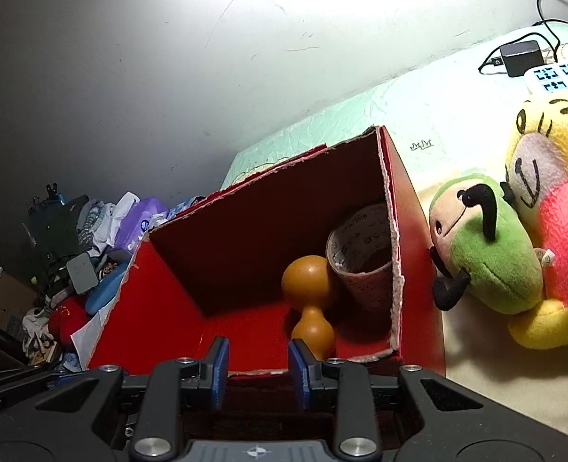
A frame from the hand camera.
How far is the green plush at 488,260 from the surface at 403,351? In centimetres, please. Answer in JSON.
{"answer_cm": 10.4}

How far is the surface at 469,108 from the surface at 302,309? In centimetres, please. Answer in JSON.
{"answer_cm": 35.9}

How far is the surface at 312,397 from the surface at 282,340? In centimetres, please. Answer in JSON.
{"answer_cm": 26.3}

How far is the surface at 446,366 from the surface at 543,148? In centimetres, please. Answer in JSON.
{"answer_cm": 17.5}

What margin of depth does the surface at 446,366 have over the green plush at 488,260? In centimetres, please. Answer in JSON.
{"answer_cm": 4.0}

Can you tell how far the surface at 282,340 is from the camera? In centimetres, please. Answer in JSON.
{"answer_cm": 34.5}

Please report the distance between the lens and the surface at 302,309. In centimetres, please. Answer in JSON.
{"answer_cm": 31.6}

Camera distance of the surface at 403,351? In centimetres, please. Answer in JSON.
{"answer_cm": 13.6}

